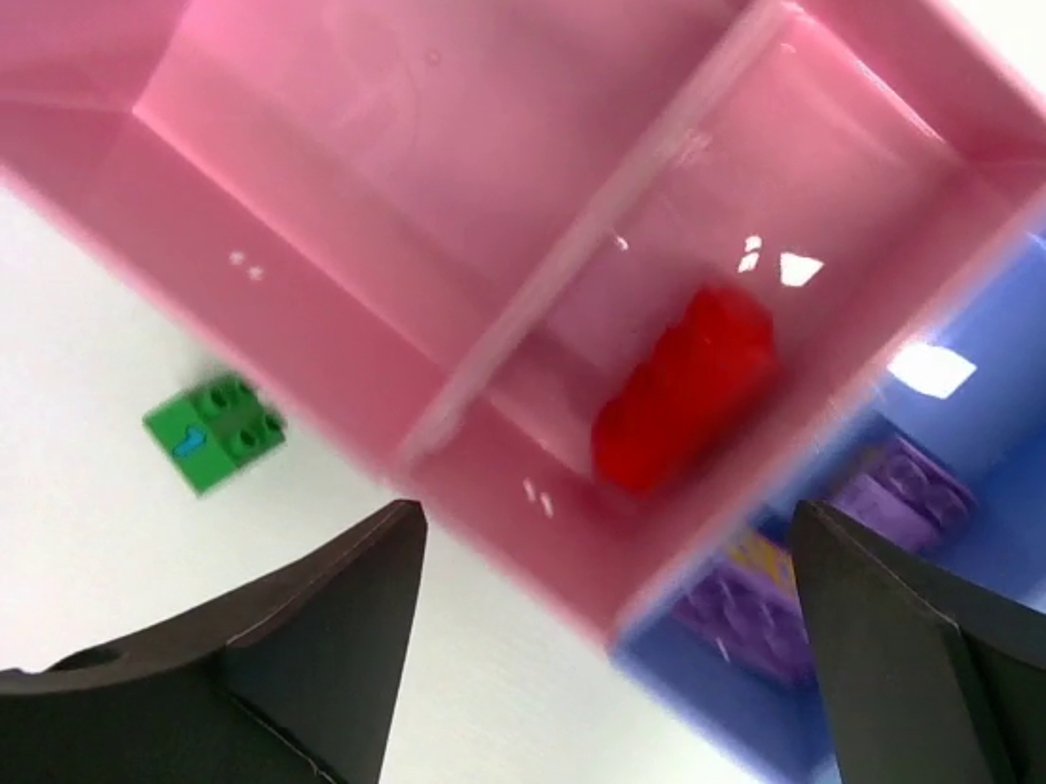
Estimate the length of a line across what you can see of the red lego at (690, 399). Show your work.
Actual size ≈ 3.5 cm
Endpoints: (641, 359), (732, 433)
Size in the image = √((732 - 641)² + (433 - 359)²) = 117 px
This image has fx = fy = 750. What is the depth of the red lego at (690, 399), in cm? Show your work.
Distance from the camera = focal length · actual size / size in the image = 750 · 3.5 / 117 = 22.4 cm
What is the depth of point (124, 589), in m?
0.300
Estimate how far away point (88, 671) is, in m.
0.064
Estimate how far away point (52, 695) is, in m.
0.049
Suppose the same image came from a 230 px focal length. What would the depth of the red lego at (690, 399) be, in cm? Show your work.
Distance from the camera = focal length · actual size / size in the image = 230 · 3.5 / 117 = 6.9 cm
